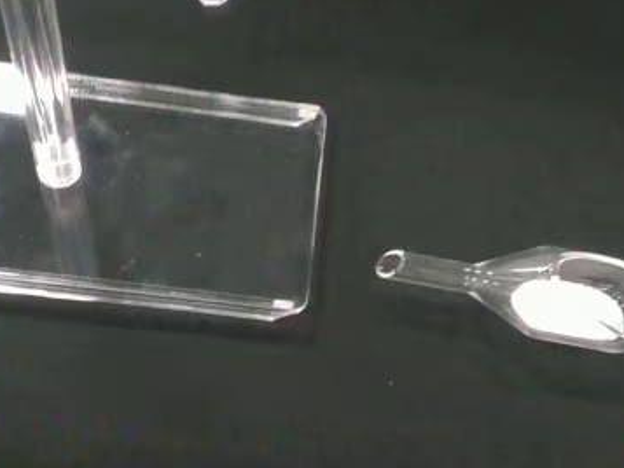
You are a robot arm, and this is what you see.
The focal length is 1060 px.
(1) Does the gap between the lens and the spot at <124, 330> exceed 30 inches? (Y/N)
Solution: N.
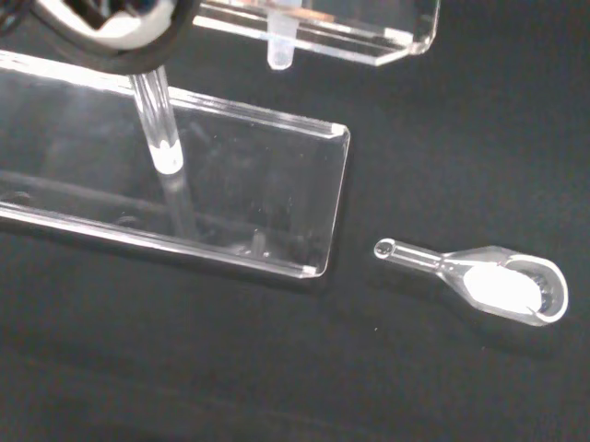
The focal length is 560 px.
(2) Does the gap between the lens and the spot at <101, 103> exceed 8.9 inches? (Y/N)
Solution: Y.
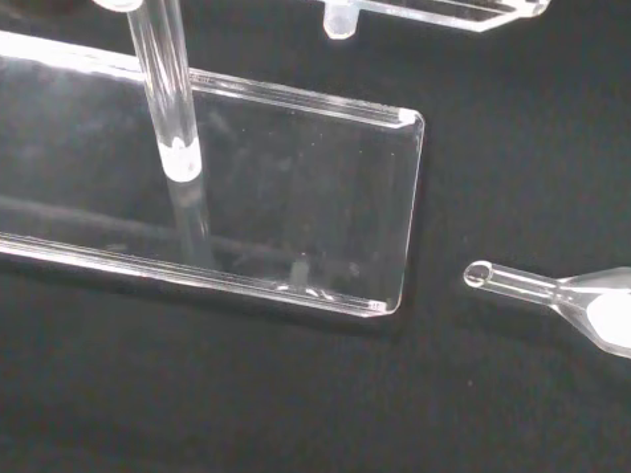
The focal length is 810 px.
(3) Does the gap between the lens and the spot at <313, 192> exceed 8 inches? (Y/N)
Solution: Y.
